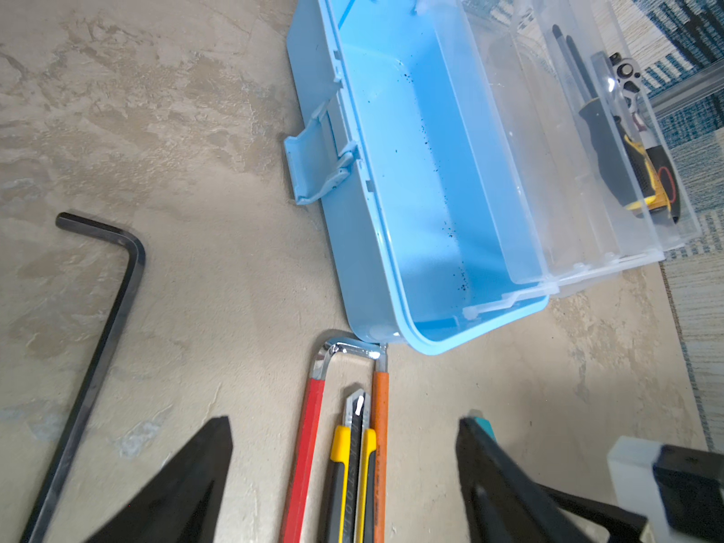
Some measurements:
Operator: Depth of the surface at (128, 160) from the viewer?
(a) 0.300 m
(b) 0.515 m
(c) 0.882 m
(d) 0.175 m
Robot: (d)
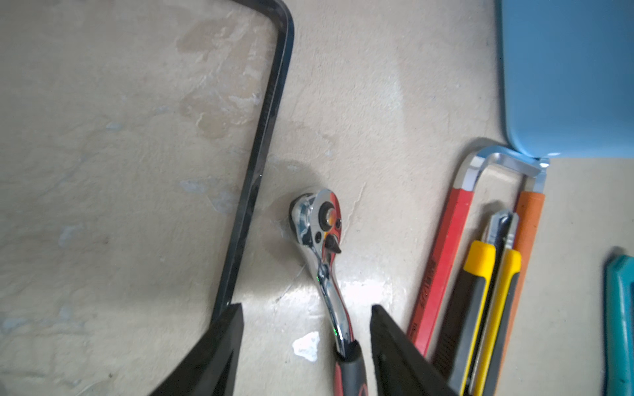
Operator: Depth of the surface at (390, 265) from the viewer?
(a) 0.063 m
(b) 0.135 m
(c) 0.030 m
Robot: (b)
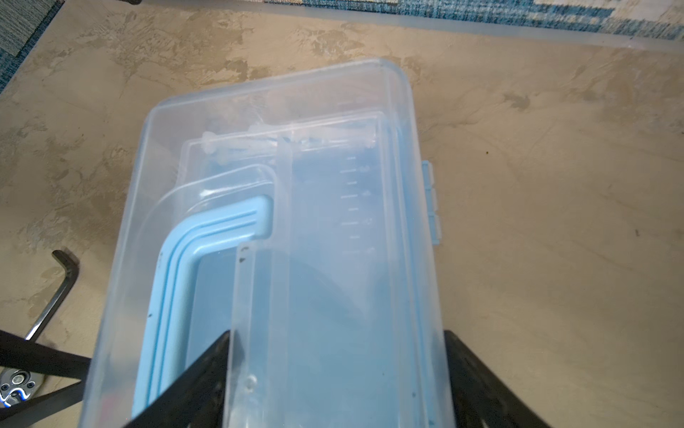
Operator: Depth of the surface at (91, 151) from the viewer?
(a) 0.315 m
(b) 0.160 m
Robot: (a)
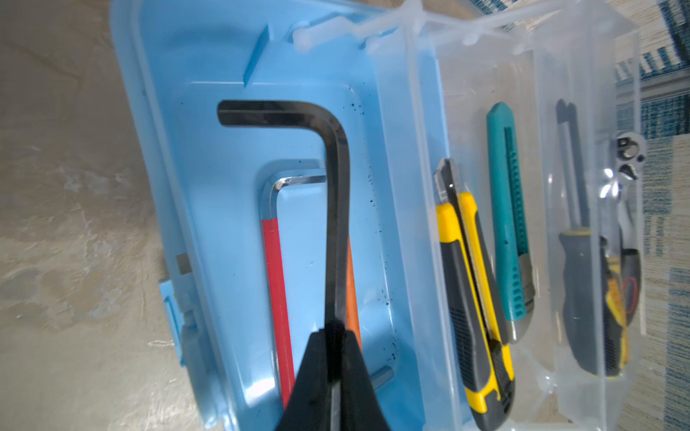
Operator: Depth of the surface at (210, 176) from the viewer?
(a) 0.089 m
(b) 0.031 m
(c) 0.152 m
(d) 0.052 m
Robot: (c)
